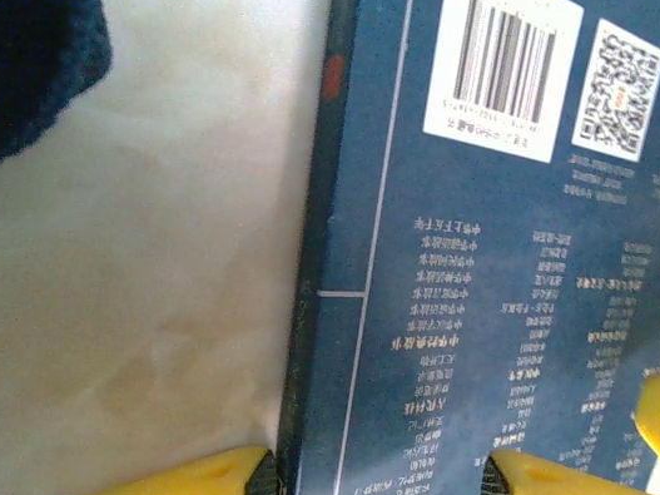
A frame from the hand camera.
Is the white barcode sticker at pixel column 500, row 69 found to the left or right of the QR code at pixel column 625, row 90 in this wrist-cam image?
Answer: Left.
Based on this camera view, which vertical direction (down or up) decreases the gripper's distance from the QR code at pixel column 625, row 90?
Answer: Up.
